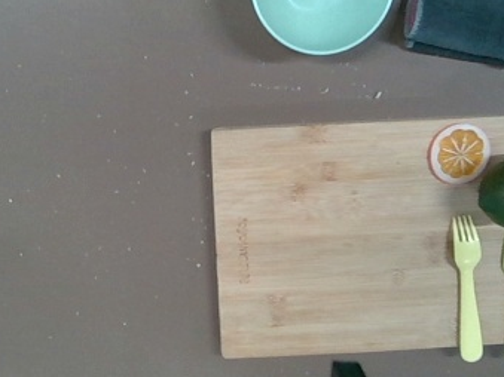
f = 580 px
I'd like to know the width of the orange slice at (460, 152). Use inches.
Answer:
2.2
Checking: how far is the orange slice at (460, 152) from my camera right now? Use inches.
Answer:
21.0
